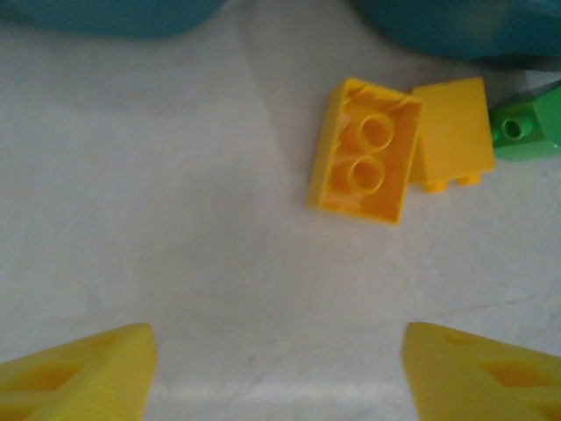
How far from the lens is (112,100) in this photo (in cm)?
13.0

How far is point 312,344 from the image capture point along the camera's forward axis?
14.7cm

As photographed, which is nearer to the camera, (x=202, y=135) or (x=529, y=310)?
(x=202, y=135)

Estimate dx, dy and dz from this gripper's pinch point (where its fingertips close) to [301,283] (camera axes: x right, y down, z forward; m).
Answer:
(0.010, -0.005, 0.052)

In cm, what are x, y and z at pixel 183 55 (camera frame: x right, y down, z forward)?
(-3.6, -6.1, 13.3)

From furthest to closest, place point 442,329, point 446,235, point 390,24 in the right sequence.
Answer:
point 446,235 > point 390,24 > point 442,329

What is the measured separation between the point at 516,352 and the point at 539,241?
0.119m

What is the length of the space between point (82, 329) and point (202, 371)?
0.050 metres

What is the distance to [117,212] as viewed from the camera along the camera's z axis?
132mm

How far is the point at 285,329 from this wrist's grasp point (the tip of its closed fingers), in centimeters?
5.4

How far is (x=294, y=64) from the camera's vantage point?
14.0 cm

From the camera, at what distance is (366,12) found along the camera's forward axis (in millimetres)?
136

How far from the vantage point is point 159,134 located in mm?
133

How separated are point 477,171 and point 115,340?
5.52 inches

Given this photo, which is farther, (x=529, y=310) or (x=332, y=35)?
(x=529, y=310)

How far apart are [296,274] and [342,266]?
20 millimetres

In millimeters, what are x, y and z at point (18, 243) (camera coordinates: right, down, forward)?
(-96, 12, 127)

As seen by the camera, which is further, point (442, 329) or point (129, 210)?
point (129, 210)

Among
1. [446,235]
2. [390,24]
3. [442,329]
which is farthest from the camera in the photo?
[446,235]

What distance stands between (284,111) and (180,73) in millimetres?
43

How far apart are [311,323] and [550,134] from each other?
11.6cm

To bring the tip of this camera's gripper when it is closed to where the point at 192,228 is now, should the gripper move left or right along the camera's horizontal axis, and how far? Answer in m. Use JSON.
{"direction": "left", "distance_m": 0.034}

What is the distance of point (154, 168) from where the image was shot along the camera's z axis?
134mm

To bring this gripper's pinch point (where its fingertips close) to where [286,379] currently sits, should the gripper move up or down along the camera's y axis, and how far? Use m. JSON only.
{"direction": "down", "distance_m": 0.036}

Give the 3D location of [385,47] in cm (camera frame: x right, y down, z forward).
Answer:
(4.7, -7.0, 14.5)

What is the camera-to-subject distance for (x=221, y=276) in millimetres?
140

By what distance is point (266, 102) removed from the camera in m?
0.139
